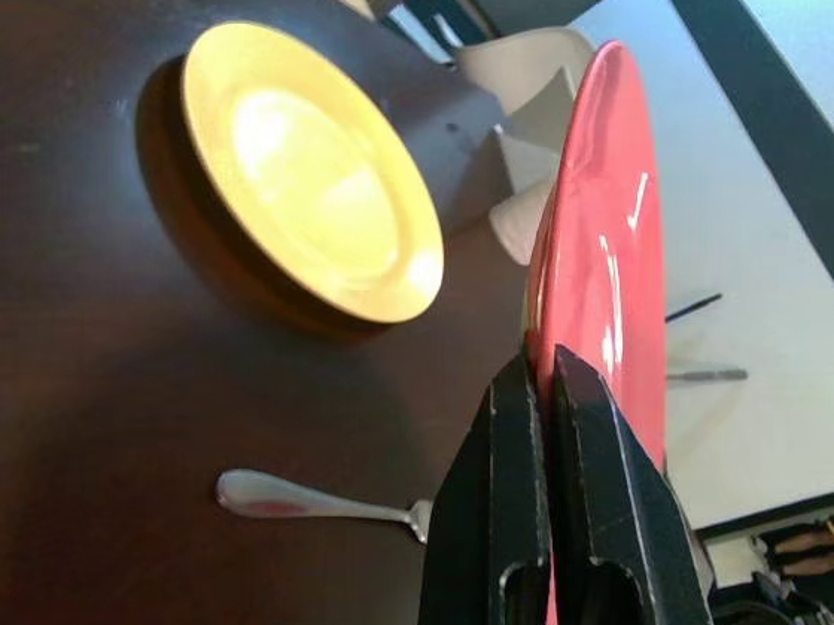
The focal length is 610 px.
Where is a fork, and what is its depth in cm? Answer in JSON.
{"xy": [320, 500], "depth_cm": 28.0}
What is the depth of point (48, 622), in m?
0.18
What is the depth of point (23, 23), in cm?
26.4
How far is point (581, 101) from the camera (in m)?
0.14
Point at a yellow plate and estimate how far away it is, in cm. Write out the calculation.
Pixel: (310, 171)
Opposite edges: (205, 33), (420, 313)
Size in the image = sqrt((420 - 205)^2 + (313 - 33)^2) = 353 px
True size: about 20.7 cm
Distance from the camera = focal length * true size / size in the image = 610 * 20.7 / 353 = 35.8 cm
